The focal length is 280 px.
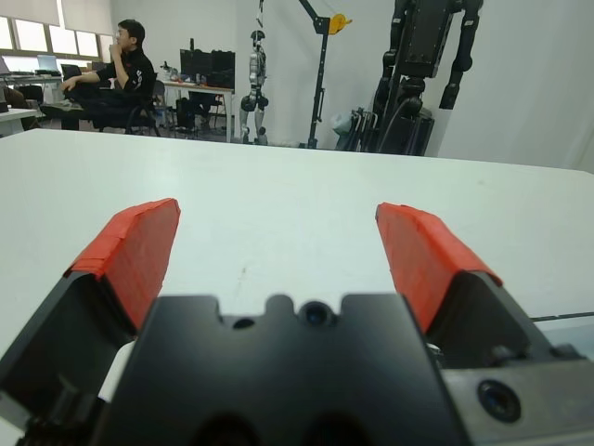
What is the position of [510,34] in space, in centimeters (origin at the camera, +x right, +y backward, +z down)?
(177.4, -207.2, -152.8)

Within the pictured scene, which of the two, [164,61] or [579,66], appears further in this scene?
[164,61]

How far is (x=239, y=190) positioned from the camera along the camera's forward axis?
0.383m

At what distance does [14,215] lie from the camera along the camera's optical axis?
268 millimetres

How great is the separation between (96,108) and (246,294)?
2.537 m

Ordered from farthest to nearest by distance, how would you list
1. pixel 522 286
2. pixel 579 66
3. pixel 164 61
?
pixel 164 61 > pixel 579 66 > pixel 522 286

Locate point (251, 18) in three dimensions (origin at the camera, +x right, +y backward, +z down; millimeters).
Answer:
(-243, -2465, -1911)

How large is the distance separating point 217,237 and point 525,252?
1.083ft

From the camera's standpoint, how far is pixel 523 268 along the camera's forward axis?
26.8 centimetres

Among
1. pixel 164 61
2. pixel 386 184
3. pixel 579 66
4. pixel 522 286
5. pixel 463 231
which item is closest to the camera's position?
pixel 522 286

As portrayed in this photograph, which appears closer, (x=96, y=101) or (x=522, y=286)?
(x=522, y=286)

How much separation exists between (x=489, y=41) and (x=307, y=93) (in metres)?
1.481

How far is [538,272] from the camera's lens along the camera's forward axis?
26.5 cm

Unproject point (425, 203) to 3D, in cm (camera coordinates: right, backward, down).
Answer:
(21.2, -40.5, -4.3)

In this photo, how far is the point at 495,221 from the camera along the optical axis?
14.58 inches

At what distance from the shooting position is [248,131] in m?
2.545

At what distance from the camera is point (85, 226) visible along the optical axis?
0.262m

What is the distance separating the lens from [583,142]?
225.2cm

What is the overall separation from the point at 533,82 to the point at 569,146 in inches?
25.55

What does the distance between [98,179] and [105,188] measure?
3.9 cm

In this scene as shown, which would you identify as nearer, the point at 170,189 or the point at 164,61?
the point at 170,189

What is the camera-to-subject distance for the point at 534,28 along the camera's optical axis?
79.49 inches

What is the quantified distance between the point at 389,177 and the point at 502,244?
0.233 metres
